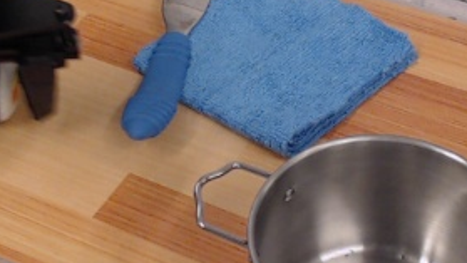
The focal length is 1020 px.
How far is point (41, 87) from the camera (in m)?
0.462
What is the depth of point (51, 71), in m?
0.451
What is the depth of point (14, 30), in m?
0.434
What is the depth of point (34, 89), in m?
0.463
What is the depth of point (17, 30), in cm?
43.5
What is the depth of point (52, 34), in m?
0.447
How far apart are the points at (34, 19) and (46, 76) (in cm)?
2.9
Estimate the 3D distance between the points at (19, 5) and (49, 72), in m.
0.032
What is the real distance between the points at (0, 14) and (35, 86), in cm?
3.9
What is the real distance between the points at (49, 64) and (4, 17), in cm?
2.8
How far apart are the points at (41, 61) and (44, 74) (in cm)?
0.9
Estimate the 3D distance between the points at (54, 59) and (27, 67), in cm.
1.3
